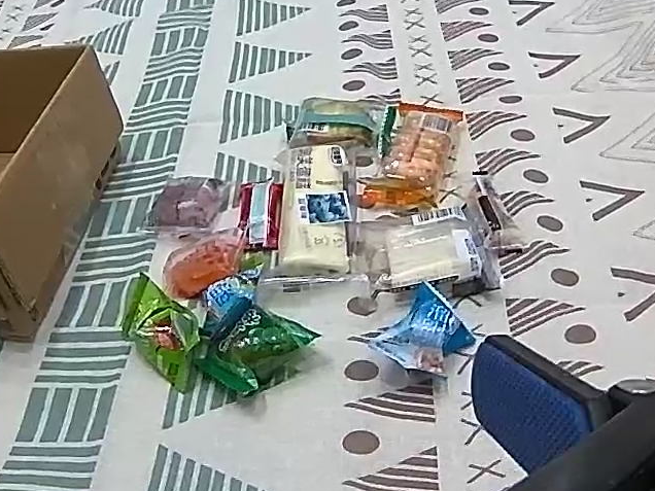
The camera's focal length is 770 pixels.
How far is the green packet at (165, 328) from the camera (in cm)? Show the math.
Physical size ~ 3.7 cm
Edges: (141, 354), (186, 307)
Size in the image = sqrt((186 - 141)**2 + (354 - 307)**2) = 65 px
Distance = focal length * physical size / size in the image = 770 * 3.7 / 65 = 43.8 cm
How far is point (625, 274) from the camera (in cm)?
40.8
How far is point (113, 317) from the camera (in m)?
0.466
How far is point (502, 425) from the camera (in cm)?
11.4
